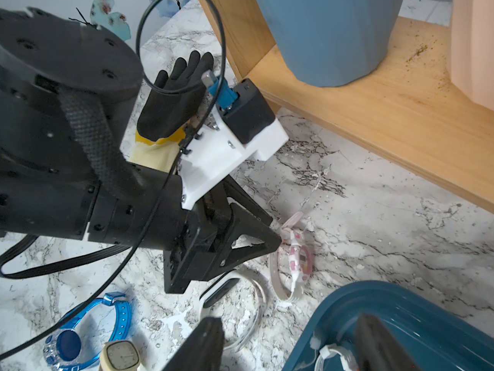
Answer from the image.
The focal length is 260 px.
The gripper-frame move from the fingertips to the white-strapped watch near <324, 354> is 1.3in to the right, 4.5in down and 2.5in forward.
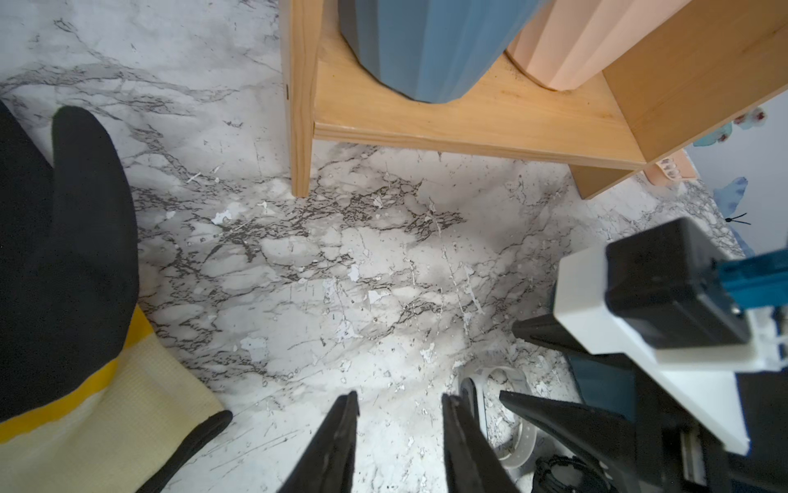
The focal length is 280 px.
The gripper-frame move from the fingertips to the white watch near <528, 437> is 4.2in to the right, 5.5in down and 2.9in forward.
